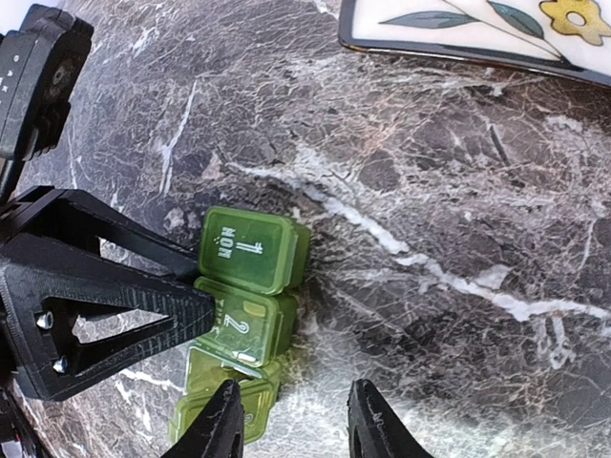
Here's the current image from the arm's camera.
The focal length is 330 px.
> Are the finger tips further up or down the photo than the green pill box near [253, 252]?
down
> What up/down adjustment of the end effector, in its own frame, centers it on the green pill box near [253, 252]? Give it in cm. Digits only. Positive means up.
+2.9
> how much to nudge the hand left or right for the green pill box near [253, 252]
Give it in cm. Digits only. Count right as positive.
-1.6
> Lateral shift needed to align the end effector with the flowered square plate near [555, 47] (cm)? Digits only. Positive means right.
+9.5
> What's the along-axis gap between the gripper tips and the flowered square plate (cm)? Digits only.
4.1
